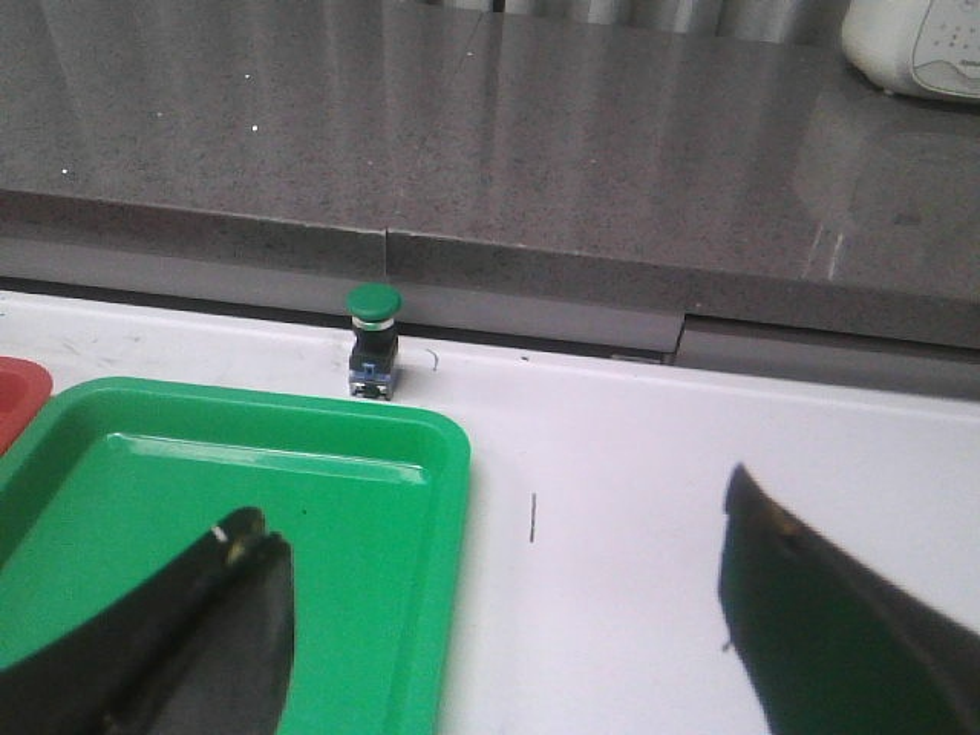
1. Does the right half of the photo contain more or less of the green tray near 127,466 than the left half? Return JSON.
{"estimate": "less"}
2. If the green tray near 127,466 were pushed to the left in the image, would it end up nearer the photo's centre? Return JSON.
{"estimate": "no"}
